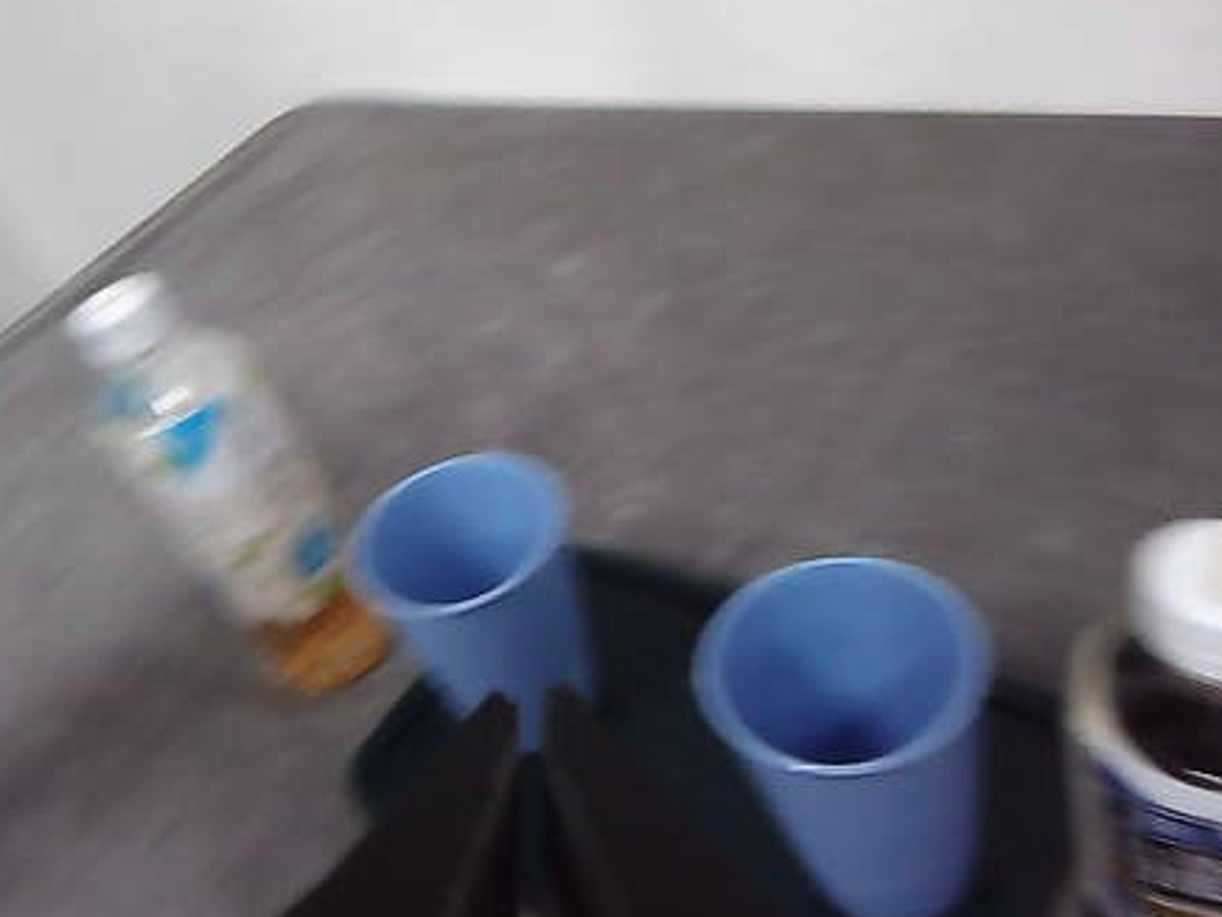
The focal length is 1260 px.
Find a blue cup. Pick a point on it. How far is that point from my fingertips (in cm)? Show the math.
Where the fingertips would meet: pixel (533, 730), depth ≈ 12.3 cm
Blue cup: pixel (847, 668), depth ≈ 43.0 cm
Ahead = object depth - fingertip depth = 43.0 - 12.3 = 30.7 cm
Right of the fingertips ≈ 10.9 cm
Down from the fingertips ≈ 5.3 cm
Straight-line distance = sqrt(ahead^2 + right^2 + down^2) = sqrt(30.7^2 + 10.9^2 + 5.3^2) = 33.0 cm
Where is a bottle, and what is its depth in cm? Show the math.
Position in the image: (194, 424)
Edge pixels: (160, 523), (298, 442)
Size in the image = sqrt((298 - 160)^2 + (523 - 442)^2) = 160 px
Physical size ≈ 6.3 cm
Distance from the camera = focal length * physical size / size in the image = 1260 * 6.3 / 160 = 49.6 cm
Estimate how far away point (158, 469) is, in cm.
48.1
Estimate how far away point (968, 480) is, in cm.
56.1
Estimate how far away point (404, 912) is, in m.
0.081
